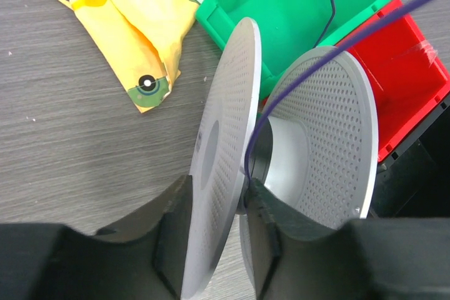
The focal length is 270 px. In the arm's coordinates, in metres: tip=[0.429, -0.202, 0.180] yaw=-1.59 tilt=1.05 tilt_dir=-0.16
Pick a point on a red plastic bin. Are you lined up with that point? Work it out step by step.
Red plastic bin: at (411, 81)
Going straight down, the gripper lands at: (218, 183)
Error right in the image ~ 0.266 m
Error up in the image ~ 0.130 m
Image right, in the arm's axes = (cos(yaw), sin(yaw)) = (cos(-1.59), sin(-1.59)) = (-0.019, -1.000)
Image up, in the arm's axes = (-sin(yaw), cos(yaw)) = (1.000, -0.019)
Move = error right * image right + error up * image up = 0.266 * (-0.019, -1.000) + 0.130 * (1.000, -0.019) = (0.125, -0.268) m
Goal = tip + move = (0.429, -0.202) + (0.125, -0.268) = (0.554, -0.470) m
Length of the move = sqrt(0.125**2 + (-0.268)**2) = 0.296 m
Lined up (within 0.02 m)? 0.296 >= 0.02, so no
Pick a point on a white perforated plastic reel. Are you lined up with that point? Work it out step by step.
White perforated plastic reel: at (329, 107)
Going straight down, the gripper lands at: (218, 183)
Error right in the image ~ 0.067 m
Error up in the image ~ 0.045 m
Image right, in the arm's axes = (cos(yaw), sin(yaw)) = (cos(-1.59), sin(-1.59)) = (-0.019, -1.000)
Image up, in the arm's axes = (-sin(yaw), cos(yaw)) = (1.000, -0.019)
Move = error right * image right + error up * image up = 0.067 * (-0.019, -1.000) + 0.045 * (1.000, -0.019) = (0.044, -0.068) m
Goal = tip + move = (0.429, -0.202) + (0.044, -0.068) = (0.473, -0.270) m
Length of the move = sqrt(0.044**2 + (-0.068)**2) = 0.081 m
Lined up (within 0.02 m)? 0.081 >= 0.02, so no
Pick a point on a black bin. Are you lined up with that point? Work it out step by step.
Black bin: at (432, 177)
Going straight down, the gripper lands at: (218, 183)
Error right in the image ~ 0.339 m
Error up in the image ~ 0.016 m
Image right, in the arm's axes = (cos(yaw), sin(yaw)) = (cos(-1.59), sin(-1.59)) = (-0.019, -1.000)
Image up, in the arm's axes = (-sin(yaw), cos(yaw)) = (1.000, -0.019)
Move = error right * image right + error up * image up = 0.339 * (-0.019, -1.000) + 0.016 * (1.000, -0.019) = (0.010, -0.339) m
Goal = tip + move = (0.429, -0.202) + (0.010, -0.339) = (0.439, -0.541) m
Length of the move = sqrt(0.010**2 + (-0.339)**2) = 0.339 m
Lined up (within 0.02 m)? 0.339 >= 0.02, so no
